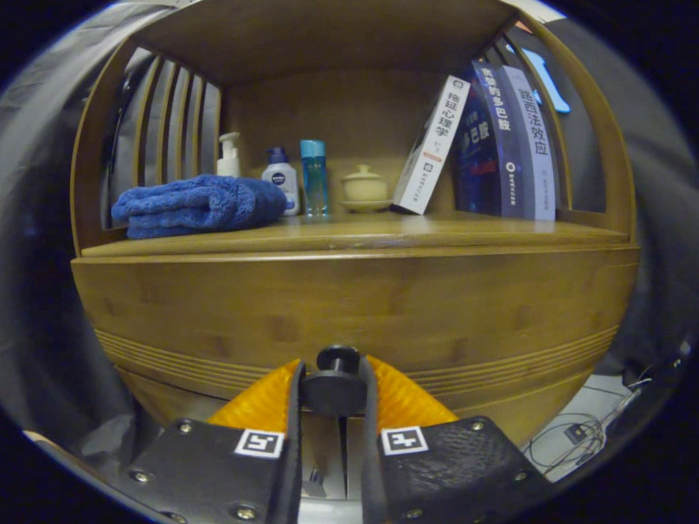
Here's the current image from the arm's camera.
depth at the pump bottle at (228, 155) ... 39.6 cm.
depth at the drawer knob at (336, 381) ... 11.4 cm.
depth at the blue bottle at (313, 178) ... 39.6 cm.
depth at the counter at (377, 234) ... 14.5 cm.
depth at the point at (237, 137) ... 38.8 cm.
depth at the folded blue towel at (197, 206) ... 20.6 cm.
